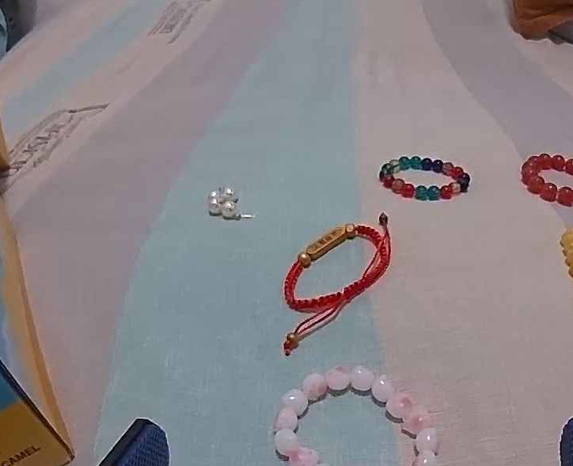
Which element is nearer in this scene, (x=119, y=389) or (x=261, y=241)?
(x=119, y=389)

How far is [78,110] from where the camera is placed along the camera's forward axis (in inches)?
24.72

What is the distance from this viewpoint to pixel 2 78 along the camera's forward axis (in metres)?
0.850

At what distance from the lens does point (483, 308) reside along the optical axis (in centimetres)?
25.1

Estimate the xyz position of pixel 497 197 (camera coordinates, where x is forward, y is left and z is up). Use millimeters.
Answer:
(341, -157, 30)

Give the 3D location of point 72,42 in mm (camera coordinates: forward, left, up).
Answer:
(963, 494, 436)

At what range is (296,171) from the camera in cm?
39.5

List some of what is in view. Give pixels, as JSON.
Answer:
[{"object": "pink-and-white bead bracelet", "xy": [355, 434]}]

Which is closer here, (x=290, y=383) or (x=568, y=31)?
(x=290, y=383)

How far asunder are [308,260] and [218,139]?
218mm

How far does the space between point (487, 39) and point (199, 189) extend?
660 mm

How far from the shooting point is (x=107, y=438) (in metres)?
0.210

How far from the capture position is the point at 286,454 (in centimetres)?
19.2

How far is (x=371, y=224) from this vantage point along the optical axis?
322mm

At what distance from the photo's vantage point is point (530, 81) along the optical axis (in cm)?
58.7

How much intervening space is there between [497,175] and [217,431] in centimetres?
29.5

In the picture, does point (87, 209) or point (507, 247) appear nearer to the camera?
point (507, 247)

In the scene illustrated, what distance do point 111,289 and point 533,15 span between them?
88.9 centimetres
